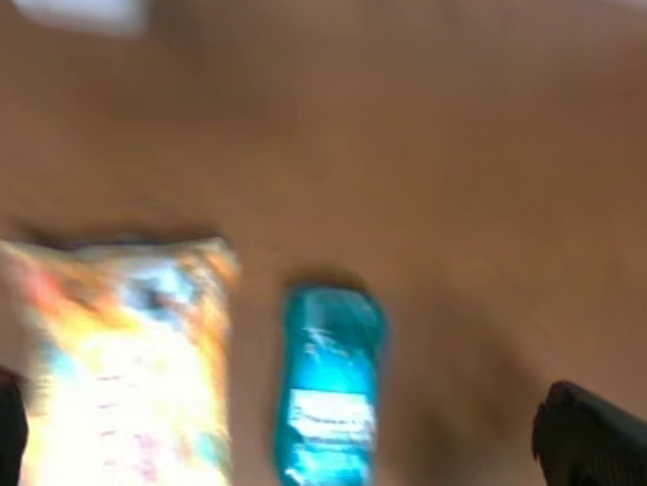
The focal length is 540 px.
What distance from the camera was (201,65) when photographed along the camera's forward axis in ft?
1.305

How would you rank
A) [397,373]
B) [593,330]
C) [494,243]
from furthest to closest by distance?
1. [593,330]
2. [494,243]
3. [397,373]

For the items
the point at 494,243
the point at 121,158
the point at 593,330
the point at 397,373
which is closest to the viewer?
the point at 121,158

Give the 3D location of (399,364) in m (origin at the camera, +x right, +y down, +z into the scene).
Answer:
(0.060, 0.100, 0.450)

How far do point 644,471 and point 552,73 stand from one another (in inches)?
23.54

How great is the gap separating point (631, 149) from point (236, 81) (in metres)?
0.481

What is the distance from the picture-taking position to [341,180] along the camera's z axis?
1.465 feet

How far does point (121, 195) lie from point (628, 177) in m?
0.556

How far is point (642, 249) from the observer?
24.56 inches

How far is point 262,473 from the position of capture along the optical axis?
371 millimetres

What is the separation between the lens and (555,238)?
560 millimetres

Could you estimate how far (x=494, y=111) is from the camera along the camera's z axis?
54.4 centimetres

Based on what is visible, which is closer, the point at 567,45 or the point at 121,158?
the point at 121,158

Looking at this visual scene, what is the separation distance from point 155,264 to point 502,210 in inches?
13.51

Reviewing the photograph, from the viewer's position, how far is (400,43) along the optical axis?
1.629ft

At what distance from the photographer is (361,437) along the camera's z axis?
0.383 metres

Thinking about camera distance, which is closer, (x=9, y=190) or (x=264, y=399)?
(x=9, y=190)

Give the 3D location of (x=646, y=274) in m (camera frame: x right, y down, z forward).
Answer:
(0.353, 0.034, 0.621)

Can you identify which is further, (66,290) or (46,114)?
(46,114)

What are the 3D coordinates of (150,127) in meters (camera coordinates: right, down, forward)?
(-0.125, -0.083, 0.372)

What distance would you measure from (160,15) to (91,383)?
0.875 ft

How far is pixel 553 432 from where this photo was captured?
96 mm

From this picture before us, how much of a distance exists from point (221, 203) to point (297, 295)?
3.47 inches
